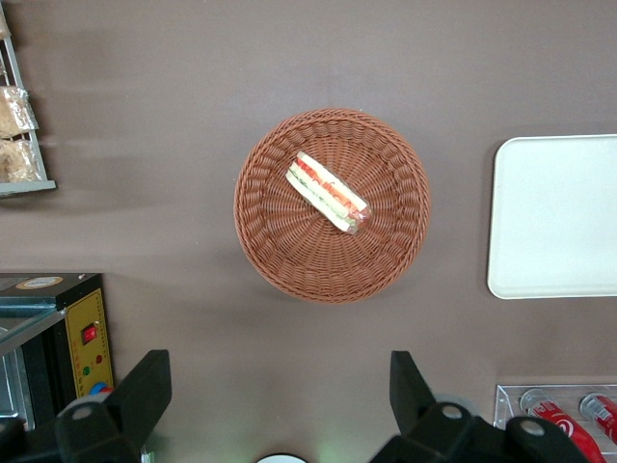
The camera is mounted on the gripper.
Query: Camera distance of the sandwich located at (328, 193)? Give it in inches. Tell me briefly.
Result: 20.1 inches.
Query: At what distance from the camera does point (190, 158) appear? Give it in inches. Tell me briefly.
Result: About 23.9 inches.
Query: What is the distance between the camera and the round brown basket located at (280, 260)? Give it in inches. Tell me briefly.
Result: Close to 24.1 inches.
